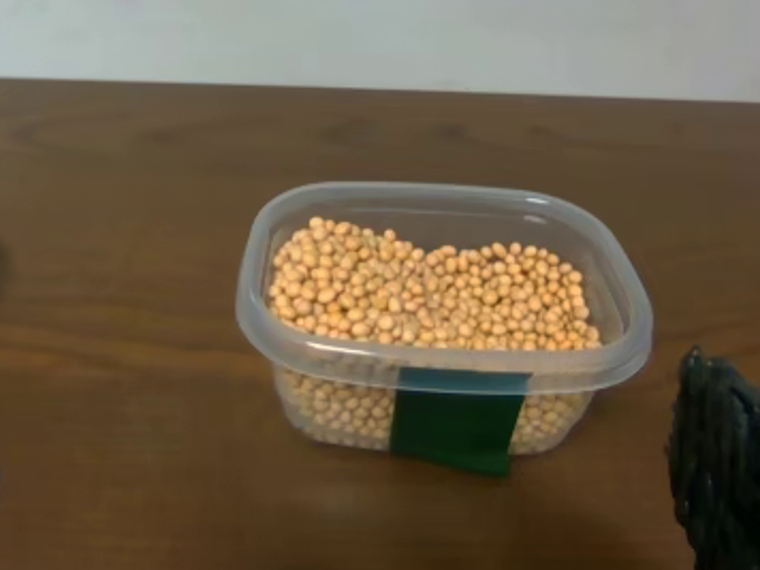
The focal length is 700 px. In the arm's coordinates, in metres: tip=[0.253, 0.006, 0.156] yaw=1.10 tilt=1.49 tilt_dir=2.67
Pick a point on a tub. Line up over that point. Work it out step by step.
Tub: at (573, 276)
Going straight down, the gripper lands: below the image
Error right in the image ≈ 0.117 m
Error up in the image ≈ 0.191 m
Image right, in the arm's axes = (cos(yaw), sin(yaw)) = (cos(1.10), sin(1.10)) = (0.454, 0.891)
Image up, in the arm's axes = (-sin(yaw), cos(yaw)) = (-0.891, 0.454)
Move = error right × image right + error up × image up = 0.117 × (0.454, 0.891) + 0.191 × (-0.891, 0.454) = (-0.117, 0.191) m
Target = tip + move = (0.253, 0.006) + (-0.117, 0.191) = (0.136, 0.197) m
Length of the move = √((-0.117)² + 0.191²) = 0.224 m
Lined up before the move (within 0.02 m)? 0.224 ≥ 0.02, so no
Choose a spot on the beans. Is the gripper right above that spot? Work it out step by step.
Beans: at (436, 289)
Going straight down, the gripper lands: below the image
Error right in the image ≈ 0.054 m
Error up in the image ≈ 0.182 m
Image right, in the arm's axes = (cos(yaw), sin(yaw)) = (cos(1.10), sin(1.10)) = (0.454, 0.891)
Image up, in the arm's axes = (-sin(yaw), cos(yaw)) = (-0.891, 0.454)
Move = error right × image right + error up × image up = 0.054 × (0.454, 0.891) + 0.182 × (-0.891, 0.454) = (-0.138, 0.131) m
Target = tip + move = (0.253, 0.006) + (-0.138, 0.131) = (0.115, 0.137) m
Length of the move = √((-0.138)² + 0.131²) = 0.190 m
Lined up (within 0.02 m)? 0.190 ≥ 0.02, so no
